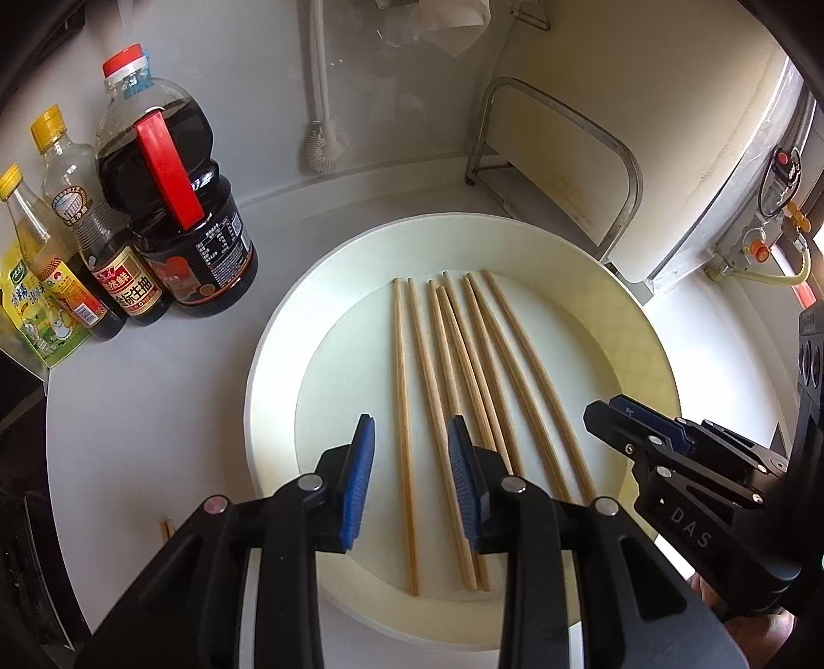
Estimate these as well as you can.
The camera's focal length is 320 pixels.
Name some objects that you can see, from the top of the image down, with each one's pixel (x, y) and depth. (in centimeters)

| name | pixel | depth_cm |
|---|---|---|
| white brush | [324, 148] | 26.6 |
| wooden chopstick | [479, 381] | 22.2 |
| wooden chopstick | [503, 419] | 21.0 |
| wooden chopstick | [486, 437] | 20.3 |
| wooden chopstick | [554, 471] | 19.5 |
| wooden chopstick | [589, 490] | 18.4 |
| wooden chopstick | [480, 566] | 16.3 |

